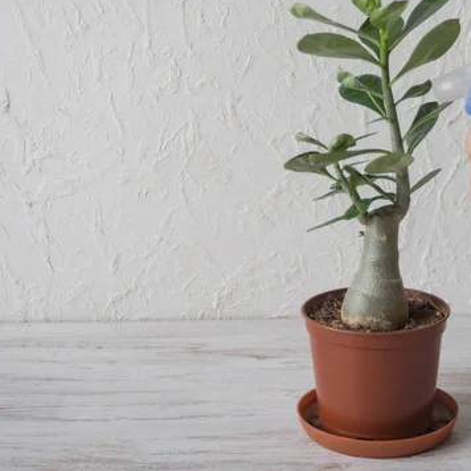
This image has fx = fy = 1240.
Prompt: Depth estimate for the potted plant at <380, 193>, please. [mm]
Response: about 799 mm

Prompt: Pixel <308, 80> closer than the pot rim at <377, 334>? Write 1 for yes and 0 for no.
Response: 0

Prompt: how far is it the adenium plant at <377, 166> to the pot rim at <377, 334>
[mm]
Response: about 101 mm

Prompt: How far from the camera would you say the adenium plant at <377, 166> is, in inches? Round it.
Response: about 28 in

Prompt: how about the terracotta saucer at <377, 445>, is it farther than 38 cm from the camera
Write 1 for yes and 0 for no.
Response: 1

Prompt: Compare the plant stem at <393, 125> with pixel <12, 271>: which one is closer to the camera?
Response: the plant stem at <393, 125>

